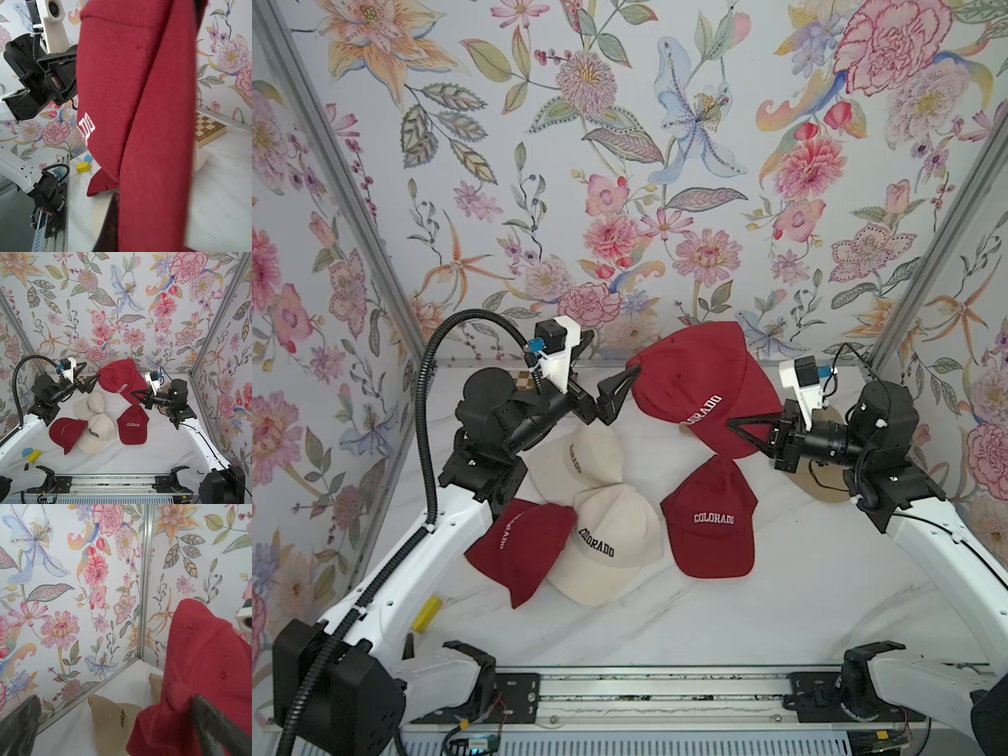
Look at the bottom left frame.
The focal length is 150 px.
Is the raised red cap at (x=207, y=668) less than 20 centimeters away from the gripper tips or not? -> yes
